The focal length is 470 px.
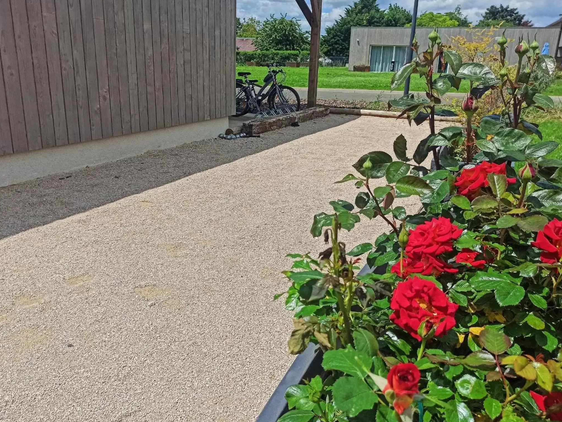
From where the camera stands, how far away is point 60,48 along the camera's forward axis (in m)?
4.60

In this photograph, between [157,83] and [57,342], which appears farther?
[157,83]

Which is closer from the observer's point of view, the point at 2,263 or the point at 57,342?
the point at 57,342

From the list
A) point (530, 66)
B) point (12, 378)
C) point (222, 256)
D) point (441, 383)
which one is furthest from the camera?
point (222, 256)

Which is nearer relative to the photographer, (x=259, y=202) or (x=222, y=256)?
(x=222, y=256)

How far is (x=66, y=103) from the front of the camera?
4750mm

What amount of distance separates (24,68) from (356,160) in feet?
12.6

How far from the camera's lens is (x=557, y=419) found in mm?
793

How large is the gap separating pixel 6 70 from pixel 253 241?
109 inches

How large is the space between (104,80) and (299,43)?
41.0 metres

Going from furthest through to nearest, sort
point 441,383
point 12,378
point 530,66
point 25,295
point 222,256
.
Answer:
point 222,256 → point 25,295 → point 12,378 → point 530,66 → point 441,383

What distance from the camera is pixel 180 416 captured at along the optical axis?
175 cm

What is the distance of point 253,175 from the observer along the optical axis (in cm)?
518

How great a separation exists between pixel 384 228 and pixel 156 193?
82.6 inches

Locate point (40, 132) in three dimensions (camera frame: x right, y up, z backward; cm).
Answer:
(-231, 76, -452)

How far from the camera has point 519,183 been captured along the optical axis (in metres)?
1.41

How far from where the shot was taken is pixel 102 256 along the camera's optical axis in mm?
3021

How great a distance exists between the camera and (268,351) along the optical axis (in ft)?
7.07

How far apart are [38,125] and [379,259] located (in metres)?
4.21

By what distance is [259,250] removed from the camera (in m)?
3.22

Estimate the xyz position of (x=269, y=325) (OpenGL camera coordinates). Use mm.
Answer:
(-59, -570, -2359)

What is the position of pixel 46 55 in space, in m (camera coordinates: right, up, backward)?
(-2.23, 1.48, -4.48)

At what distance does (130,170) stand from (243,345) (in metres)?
3.54
